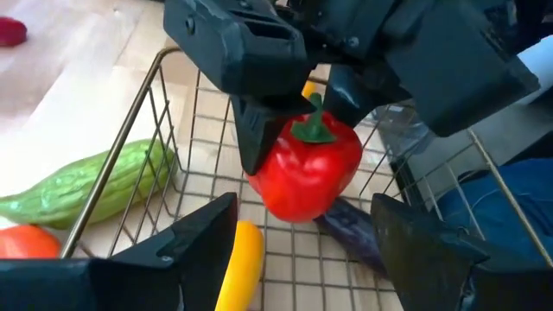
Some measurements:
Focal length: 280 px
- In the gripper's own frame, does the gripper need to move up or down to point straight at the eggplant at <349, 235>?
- down
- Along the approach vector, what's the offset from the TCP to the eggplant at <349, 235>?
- 0.13 m
